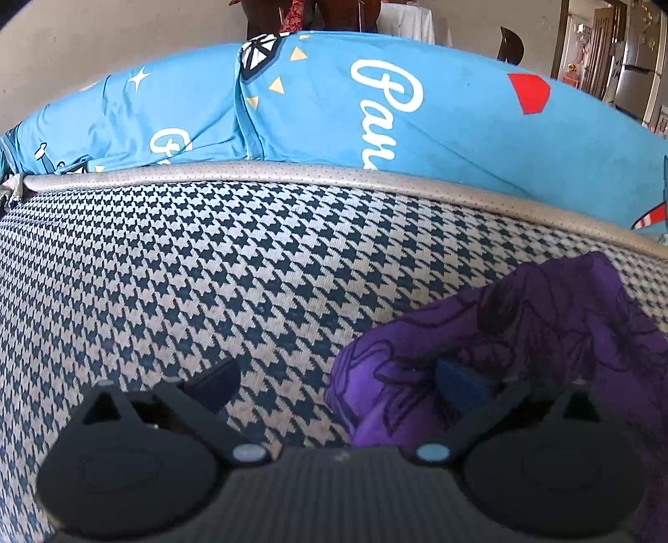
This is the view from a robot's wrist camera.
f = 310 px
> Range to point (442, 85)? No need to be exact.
The camera is 28 centimetres from point (442, 85).
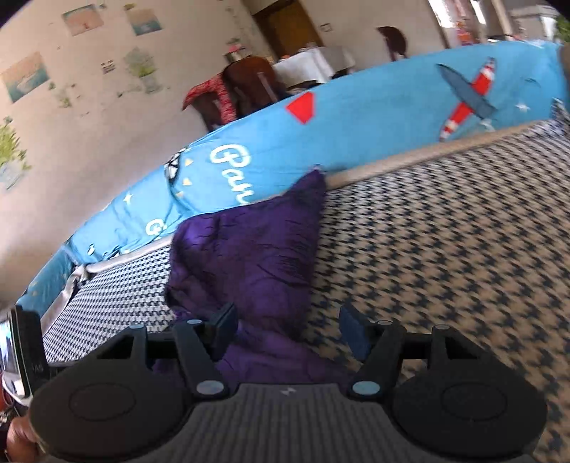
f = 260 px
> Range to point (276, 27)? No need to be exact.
The camera is 314 centimetres from point (276, 27).
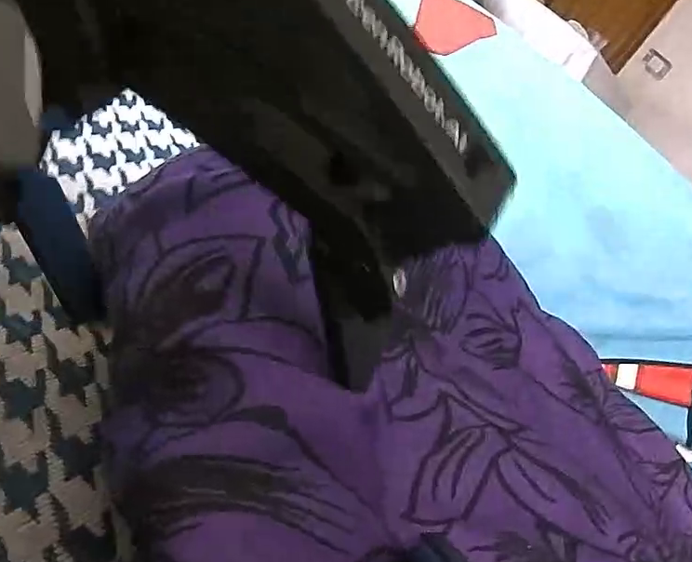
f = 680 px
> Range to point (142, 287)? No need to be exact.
The camera is 19 centimetres from point (142, 287).
